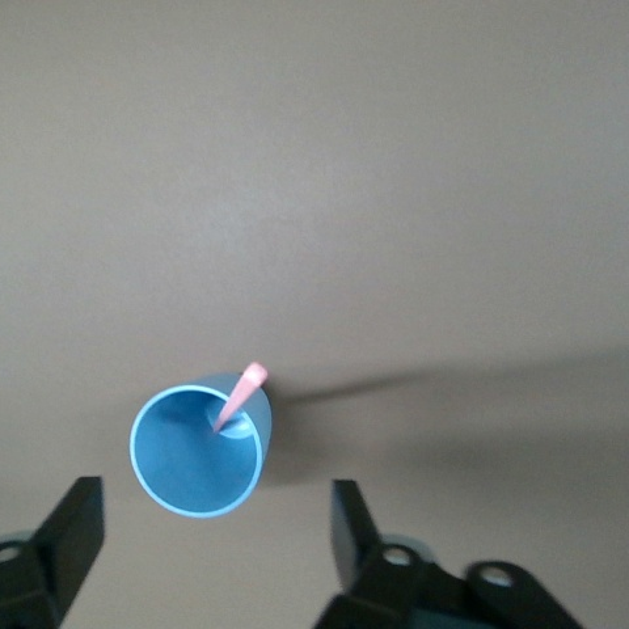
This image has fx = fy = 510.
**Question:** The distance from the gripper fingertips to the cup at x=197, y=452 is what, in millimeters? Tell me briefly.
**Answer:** Roughly 205 mm.

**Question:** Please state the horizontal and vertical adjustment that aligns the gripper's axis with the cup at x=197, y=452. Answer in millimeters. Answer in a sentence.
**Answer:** It's 29 mm to the left and 61 mm down in the gripper's frame.

